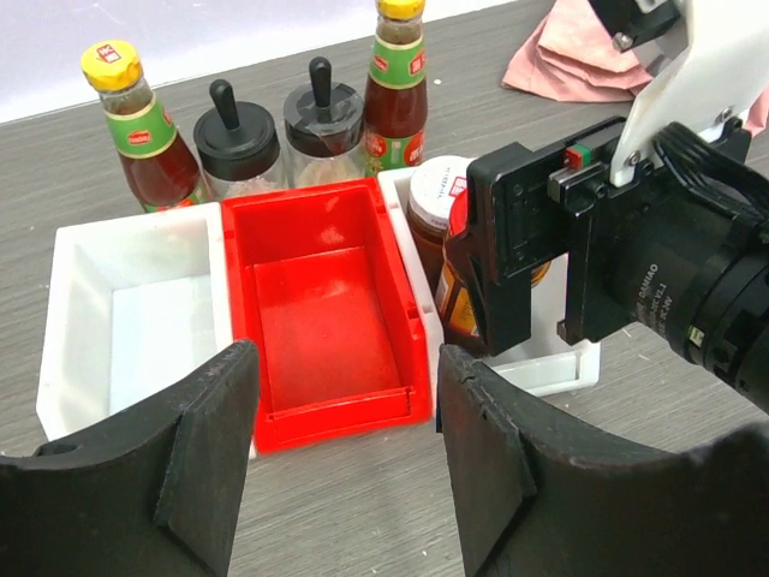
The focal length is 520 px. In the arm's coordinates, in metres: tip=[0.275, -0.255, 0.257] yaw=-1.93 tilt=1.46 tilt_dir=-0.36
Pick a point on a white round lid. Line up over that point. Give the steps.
White round lid: at (439, 183)
Where the gripper would land: (349, 515)
Error right in the image ≈ 0.062 m
Error up in the image ≈ 0.199 m
Image right, in the arm's axes = (cos(yaw), sin(yaw)) = (cos(-1.93), sin(-1.93)) = (-0.352, -0.936)
Image up, in the arm's axes = (-sin(yaw), cos(yaw)) = (0.936, -0.352)
Move = error right × image right + error up × image up = 0.062 × (-0.352, -0.936) + 0.199 × (0.936, -0.352) = (0.164, -0.128) m
New position = tip + move = (0.275, -0.255) + (0.164, -0.128) = (0.439, -0.383) m
Length of the move = √(0.164² + (-0.128)²) = 0.208 m
Lined up already (within 0.02 m)? 0.208 ≥ 0.02, so no
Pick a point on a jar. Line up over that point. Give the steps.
Jar: at (325, 102)
Where the gripper would land: (349, 515)
Error right in the image ≈ -0.020 m
Error up in the image ≈ 0.265 m
Image right, in the arm's axes = (cos(yaw), sin(yaw)) = (cos(-1.93), sin(-1.93)) = (-0.352, -0.936)
Image up, in the arm's axes = (-sin(yaw), cos(yaw)) = (0.936, -0.352)
Move = error right × image right + error up × image up = -0.020 × (-0.352, -0.936) + 0.265 × (0.936, -0.352) = (0.255, -0.075) m
New position = tip + move = (0.275, -0.255) + (0.255, -0.075) = (0.530, -0.330) m
Length of the move = √(0.255² + (-0.075)²) = 0.266 m
Lined up already (within 0.02 m)? 0.266 ≥ 0.02, so no
